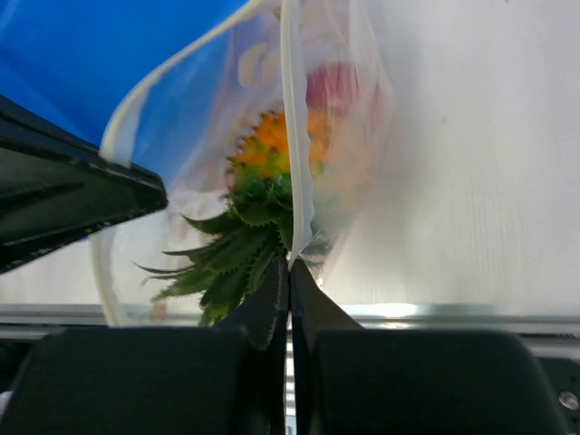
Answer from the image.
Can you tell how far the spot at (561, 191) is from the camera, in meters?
roughly 0.329 meters
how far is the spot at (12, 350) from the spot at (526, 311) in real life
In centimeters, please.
roughly 64.9 centimeters
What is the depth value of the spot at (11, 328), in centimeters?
roughly 50.6 centimeters
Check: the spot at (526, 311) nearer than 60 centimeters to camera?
yes
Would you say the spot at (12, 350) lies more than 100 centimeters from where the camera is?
no
